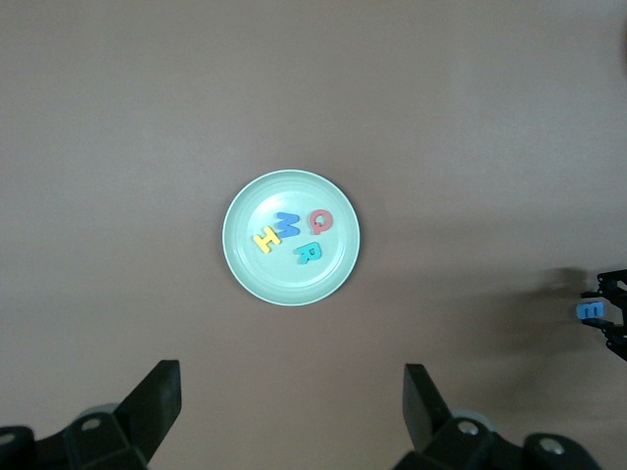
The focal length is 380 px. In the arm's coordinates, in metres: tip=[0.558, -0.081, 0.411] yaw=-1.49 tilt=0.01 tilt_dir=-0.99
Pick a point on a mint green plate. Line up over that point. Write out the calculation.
Mint green plate: at (304, 268)
Going straight down, the gripper lands at: (308, 257)
Error right in the picture ≈ -0.007 m
Error up in the picture ≈ -0.017 m
Picture right, in the arm's axes = (cos(yaw), sin(yaw)) = (cos(-1.49), sin(-1.49)) = (0.081, -0.997)
Picture up, in the arm's axes = (-sin(yaw), cos(yaw)) = (0.997, 0.081)
Move = error right · picture right + error up · picture up = -0.007 · (0.081, -0.997) + (-0.017) · (0.997, 0.081) = (-0.018, 0.006) m
Target = tip + move = (0.558, -0.081) + (-0.018, 0.006) = (0.540, -0.075) m
Length of the move = √((-0.018)² + 0.006²) = 0.019 m
Already lined up (within 0.02 m)? 0.019 < 0.02, so yes
